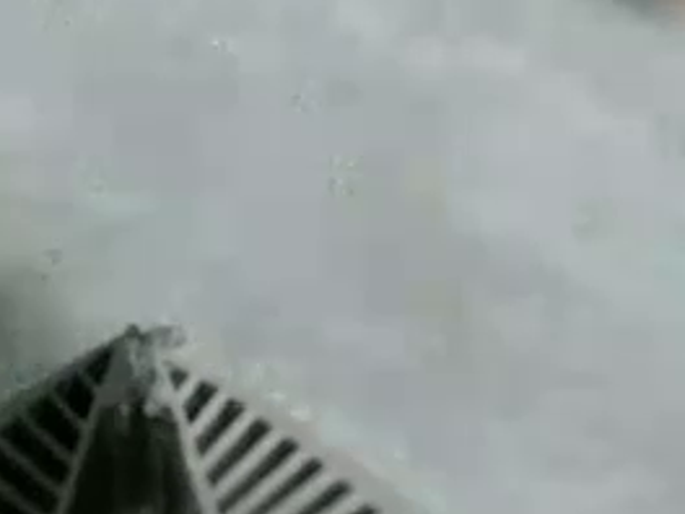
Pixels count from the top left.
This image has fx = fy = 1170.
> What is the distance between the camera and the surface at (x=406, y=112)? Measure in cm. Return JSON.
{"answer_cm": 15.1}
> What is the distance between the camera and the surface at (x=320, y=172)? Measure in cm. Return JSON.
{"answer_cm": 14.9}
> What is the distance between the camera and the surface at (x=491, y=318)? Measure in cm. Return JSON.
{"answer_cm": 14.7}
> What is the distance between the camera and the surface at (x=600, y=144)? Measure in cm. Return JSON.
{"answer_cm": 15.1}
> What is the distance between the camera and the surface at (x=587, y=154)? Measure in cm. Return JSON.
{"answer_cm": 15.0}
> What is the distance between the camera and the surface at (x=265, y=458)? Measure in cm. Return JSON.
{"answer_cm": 10.8}
